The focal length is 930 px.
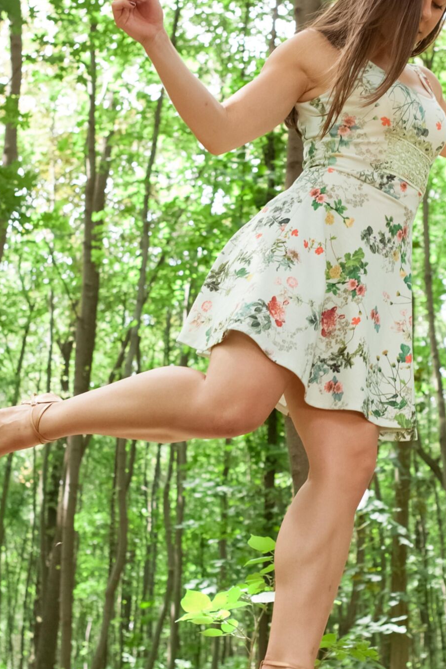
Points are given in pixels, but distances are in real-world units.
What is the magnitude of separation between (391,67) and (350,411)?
918 mm

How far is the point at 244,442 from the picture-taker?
11134mm

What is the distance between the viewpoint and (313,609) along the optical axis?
236 centimetres

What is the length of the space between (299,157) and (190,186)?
7645 mm

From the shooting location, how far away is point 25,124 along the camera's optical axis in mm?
6807

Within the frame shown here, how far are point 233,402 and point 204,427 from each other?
0.30ft

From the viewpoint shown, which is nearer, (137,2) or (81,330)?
(137,2)

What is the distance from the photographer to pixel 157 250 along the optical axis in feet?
48.9

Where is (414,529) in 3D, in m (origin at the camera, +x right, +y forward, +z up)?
(4.64, 22.26, -4.73)

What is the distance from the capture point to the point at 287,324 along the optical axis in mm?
2286

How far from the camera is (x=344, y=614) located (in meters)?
11.0

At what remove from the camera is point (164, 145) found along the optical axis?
13.1 meters

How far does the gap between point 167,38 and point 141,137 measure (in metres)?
9.97

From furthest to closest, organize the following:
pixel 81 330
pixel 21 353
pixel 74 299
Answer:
pixel 21 353
pixel 74 299
pixel 81 330

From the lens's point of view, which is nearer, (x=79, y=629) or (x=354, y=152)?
(x=354, y=152)

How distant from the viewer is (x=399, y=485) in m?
8.08

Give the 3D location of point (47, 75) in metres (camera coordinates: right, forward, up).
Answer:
(-2.09, 11.17, 3.09)

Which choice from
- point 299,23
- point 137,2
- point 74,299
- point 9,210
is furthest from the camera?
point 74,299

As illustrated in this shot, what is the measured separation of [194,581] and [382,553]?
2769 mm

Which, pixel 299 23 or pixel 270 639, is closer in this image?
pixel 270 639

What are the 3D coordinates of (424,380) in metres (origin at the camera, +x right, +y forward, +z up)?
(2.42, 11.01, -0.55)

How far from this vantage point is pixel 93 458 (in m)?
20.0

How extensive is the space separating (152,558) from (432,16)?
21.5m
